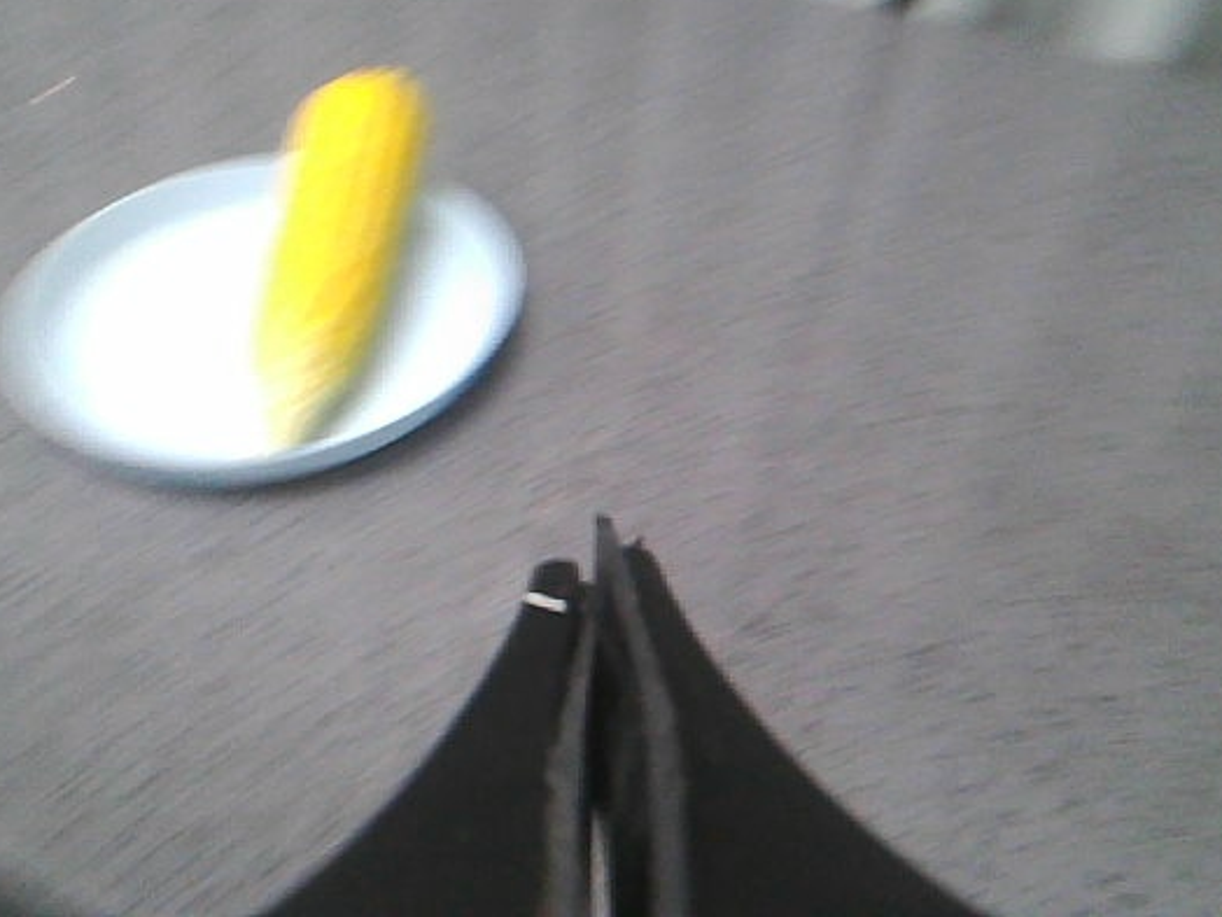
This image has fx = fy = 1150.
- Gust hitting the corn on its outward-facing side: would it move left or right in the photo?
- Right
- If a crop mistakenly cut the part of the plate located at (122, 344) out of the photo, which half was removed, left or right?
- Left
